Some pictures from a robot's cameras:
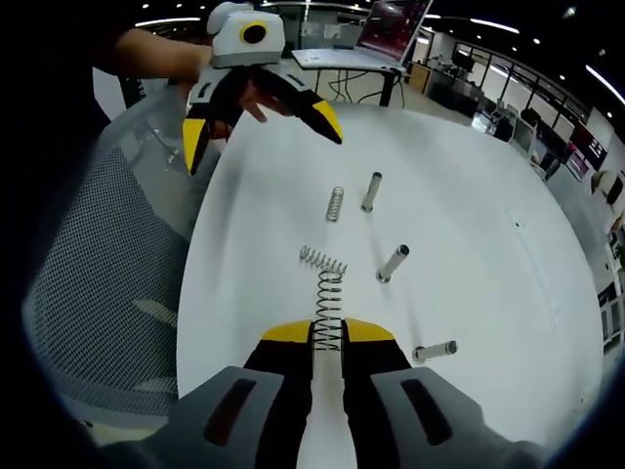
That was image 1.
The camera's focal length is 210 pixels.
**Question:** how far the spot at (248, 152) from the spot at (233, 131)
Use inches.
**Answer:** ~4.6 inches

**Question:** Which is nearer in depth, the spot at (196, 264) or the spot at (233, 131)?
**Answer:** the spot at (196, 264)

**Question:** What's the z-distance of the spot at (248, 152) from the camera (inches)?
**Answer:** ~13.6 inches

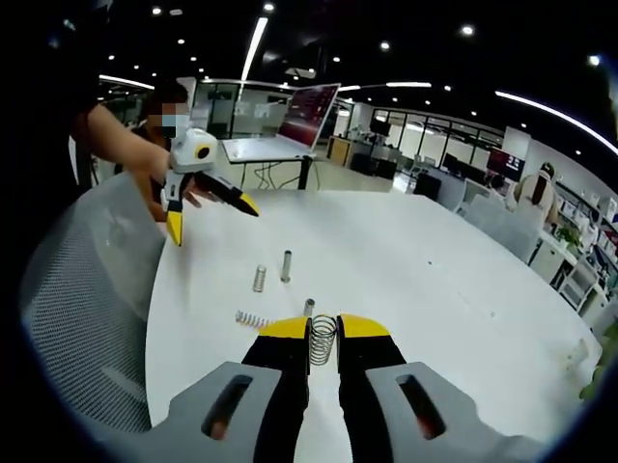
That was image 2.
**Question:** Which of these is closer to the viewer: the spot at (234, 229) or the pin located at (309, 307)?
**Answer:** the pin located at (309, 307)

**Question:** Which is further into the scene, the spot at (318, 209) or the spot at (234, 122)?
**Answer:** the spot at (234, 122)

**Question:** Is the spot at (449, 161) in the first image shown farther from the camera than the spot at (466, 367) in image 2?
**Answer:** yes

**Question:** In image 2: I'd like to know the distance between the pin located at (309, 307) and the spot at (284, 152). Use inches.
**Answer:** ~19.6 inches

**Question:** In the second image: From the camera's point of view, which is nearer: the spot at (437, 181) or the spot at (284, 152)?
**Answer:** the spot at (284, 152)

